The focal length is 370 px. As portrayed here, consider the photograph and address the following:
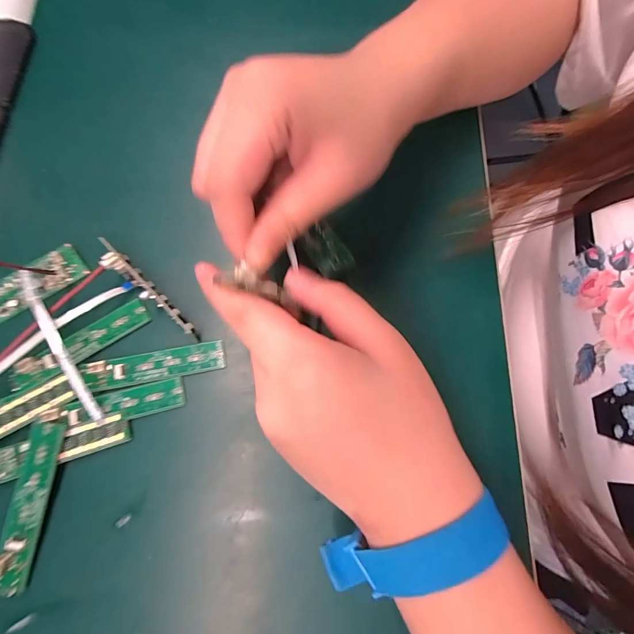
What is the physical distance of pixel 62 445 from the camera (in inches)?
8.00

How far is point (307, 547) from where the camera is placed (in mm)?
204

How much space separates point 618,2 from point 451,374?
230 mm

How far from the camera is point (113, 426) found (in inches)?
8.25

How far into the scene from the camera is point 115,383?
21.7cm

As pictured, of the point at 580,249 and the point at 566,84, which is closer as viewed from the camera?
the point at 580,249

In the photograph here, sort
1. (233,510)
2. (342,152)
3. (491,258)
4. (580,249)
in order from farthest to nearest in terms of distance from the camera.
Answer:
(491,258) > (233,510) > (580,249) > (342,152)

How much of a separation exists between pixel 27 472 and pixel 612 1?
0.418 m

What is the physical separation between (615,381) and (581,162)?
0.102 metres

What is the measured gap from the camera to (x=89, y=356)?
0.729ft

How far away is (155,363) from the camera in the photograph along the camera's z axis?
0.724ft

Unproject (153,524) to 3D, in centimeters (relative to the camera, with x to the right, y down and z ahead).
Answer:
(-8.9, 11.3, 20.0)

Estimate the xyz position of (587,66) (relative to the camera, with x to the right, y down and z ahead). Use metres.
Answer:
(0.174, -0.161, 0.237)

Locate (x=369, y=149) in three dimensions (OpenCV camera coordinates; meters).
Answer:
(0.023, -0.075, 0.165)

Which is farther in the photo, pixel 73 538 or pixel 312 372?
pixel 73 538

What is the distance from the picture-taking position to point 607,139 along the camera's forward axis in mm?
166

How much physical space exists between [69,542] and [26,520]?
25 mm

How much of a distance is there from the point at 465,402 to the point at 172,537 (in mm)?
178

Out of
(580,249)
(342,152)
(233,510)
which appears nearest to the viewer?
(342,152)

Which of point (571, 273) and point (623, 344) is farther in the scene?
point (571, 273)

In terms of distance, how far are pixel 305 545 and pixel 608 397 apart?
0.166 meters

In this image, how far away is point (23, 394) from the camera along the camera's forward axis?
21.3 cm

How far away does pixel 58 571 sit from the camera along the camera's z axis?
19.4cm
